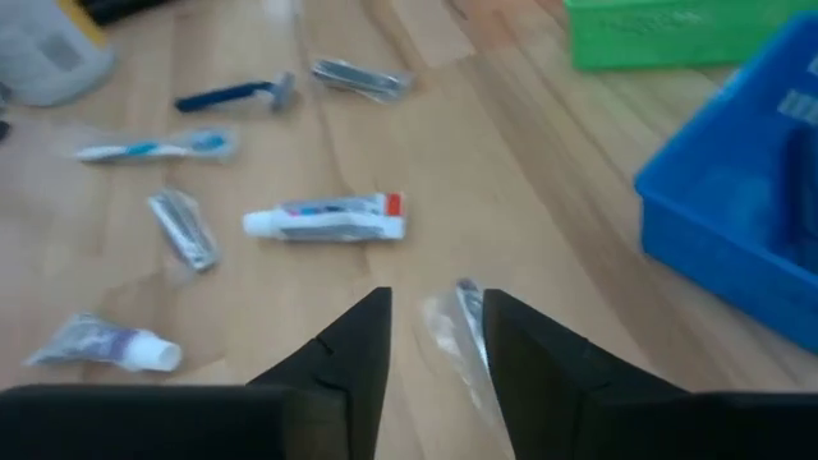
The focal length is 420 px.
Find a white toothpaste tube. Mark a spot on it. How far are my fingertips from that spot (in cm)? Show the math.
Where the fingertips would meet: pixel (447, 302), depth ≈ 10.9 cm
White toothpaste tube: pixel (364, 217), depth ≈ 24.9 cm
Ahead = object depth - fingertip depth = 24.9 - 10.9 = 14.0 cm
Right of the fingertips ≈ -3.6 cm
Down from the fingertips ≈ -2.7 cm
Distance = √(ahead² + right² + down²) = √(14.0² + (-3.6)² + (-2.7)²) = 14.7 cm
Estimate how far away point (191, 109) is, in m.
0.367
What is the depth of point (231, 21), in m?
0.451
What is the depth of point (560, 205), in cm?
24.5
